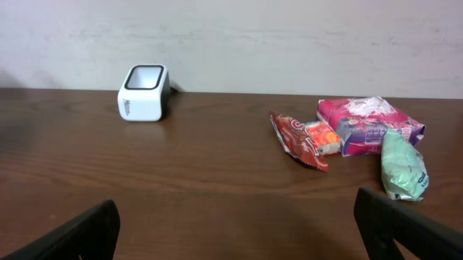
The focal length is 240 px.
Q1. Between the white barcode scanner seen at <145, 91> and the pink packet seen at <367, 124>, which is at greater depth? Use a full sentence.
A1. From the camera's viewpoint, the farther of the white barcode scanner seen at <145, 91> and the pink packet seen at <367, 124> is the white barcode scanner.

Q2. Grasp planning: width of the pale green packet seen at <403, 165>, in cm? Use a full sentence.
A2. The breadth of the pale green packet seen at <403, 165> is about 5.3 cm.

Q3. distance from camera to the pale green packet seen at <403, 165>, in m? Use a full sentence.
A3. The camera is separated from the pale green packet seen at <403, 165> by 0.297 m.

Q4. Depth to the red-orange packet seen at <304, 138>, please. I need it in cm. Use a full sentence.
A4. In camera coordinates, the red-orange packet seen at <304, 138> has a depth of 36.6 cm.

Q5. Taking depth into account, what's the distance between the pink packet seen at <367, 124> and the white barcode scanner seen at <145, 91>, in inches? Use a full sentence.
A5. From the pink packet seen at <367, 124> to the white barcode scanner seen at <145, 91> it is 15.7 in.

